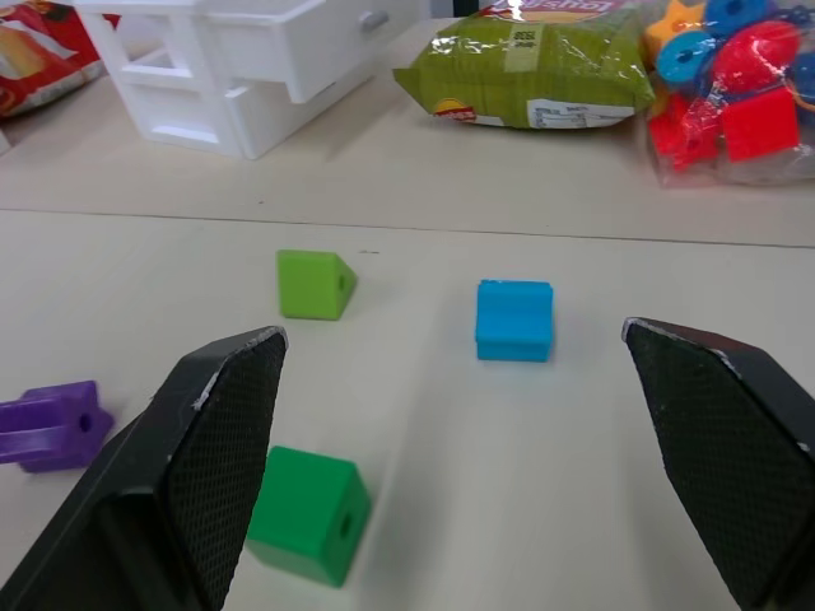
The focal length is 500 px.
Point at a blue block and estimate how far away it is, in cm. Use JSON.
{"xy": [516, 320], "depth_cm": 19.1}
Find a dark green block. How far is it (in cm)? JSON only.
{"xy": [308, 513], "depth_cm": 13.6}
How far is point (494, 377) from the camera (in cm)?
19.6
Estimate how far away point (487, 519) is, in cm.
15.2
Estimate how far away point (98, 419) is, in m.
0.193
